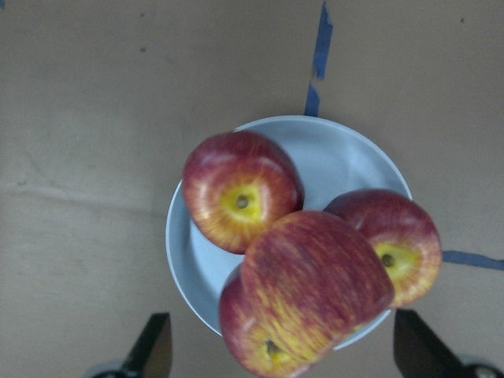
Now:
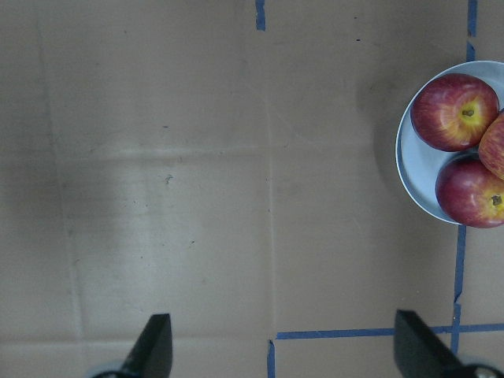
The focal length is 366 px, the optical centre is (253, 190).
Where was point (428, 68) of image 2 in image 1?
[245, 113]
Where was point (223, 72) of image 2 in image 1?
out of view
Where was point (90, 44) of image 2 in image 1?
out of view
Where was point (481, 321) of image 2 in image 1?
out of view
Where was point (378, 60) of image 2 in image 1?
[171, 86]
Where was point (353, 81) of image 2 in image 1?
[130, 110]
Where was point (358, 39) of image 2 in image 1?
[144, 49]
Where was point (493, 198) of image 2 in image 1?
[267, 344]
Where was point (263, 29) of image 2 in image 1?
[2, 6]
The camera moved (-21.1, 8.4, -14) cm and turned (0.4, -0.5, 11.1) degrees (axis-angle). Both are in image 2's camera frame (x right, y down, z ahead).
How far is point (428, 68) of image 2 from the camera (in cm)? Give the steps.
Same point in image 1: (245, 113)
Lens distortion: small
With the camera's turn undone = (245, 113) rotated by (-0.4, 0.5, -11.1) degrees = (234, 118)
Disparity in x = 234 − 428 = -194 px
Pixels from centre = 234 − 253 = -19 px
Depth = (focal length × move right − pixels from centre × move ahead) / disparity = (366 × (-21.1) − (-19) × (-14)) / (-194) = (-7722.6 − 266) / (-194) = -7988.6 / (-194) = 41.2 cm
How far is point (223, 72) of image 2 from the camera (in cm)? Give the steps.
Same point in image 1: out of view, so can't triangulate
Depth ≈ 41.1 cm
